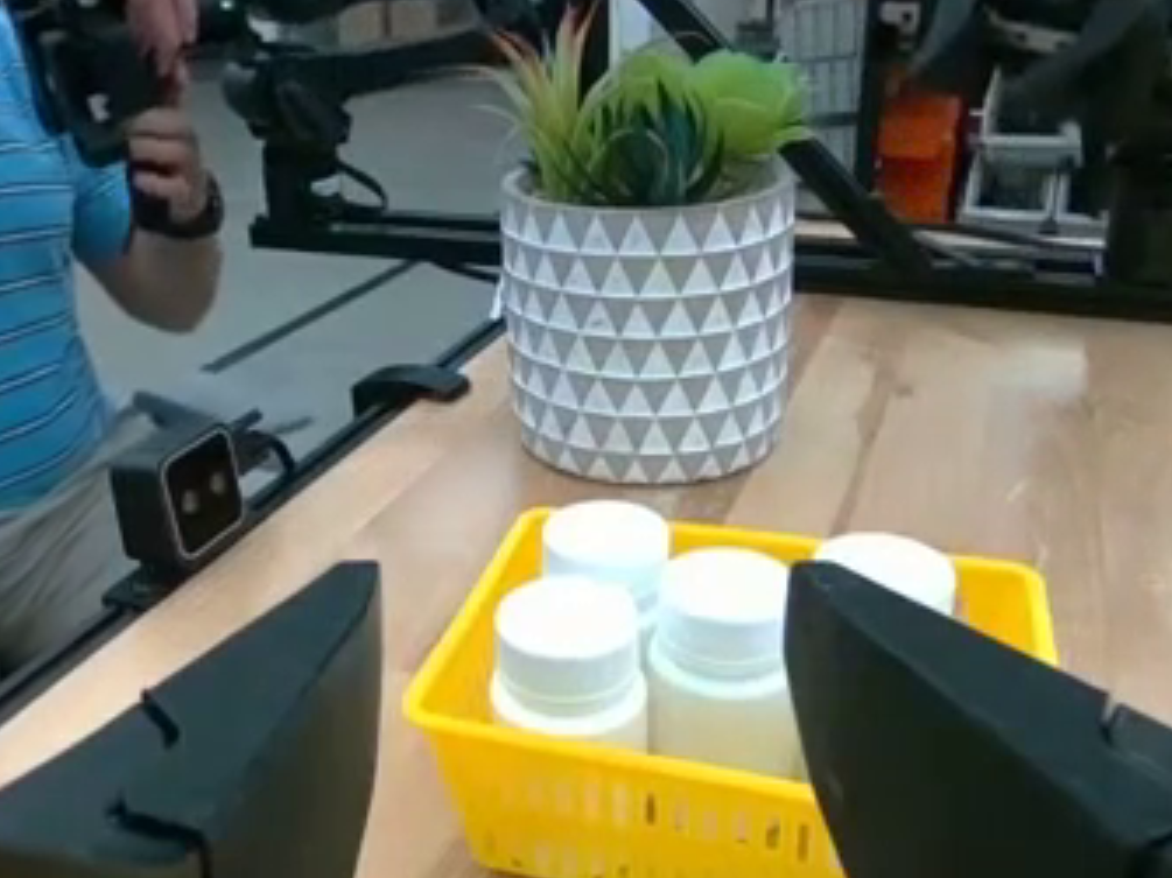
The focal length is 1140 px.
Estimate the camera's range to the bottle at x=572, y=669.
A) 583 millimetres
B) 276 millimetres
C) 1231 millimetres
B
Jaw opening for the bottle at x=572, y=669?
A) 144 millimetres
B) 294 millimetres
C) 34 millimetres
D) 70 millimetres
C
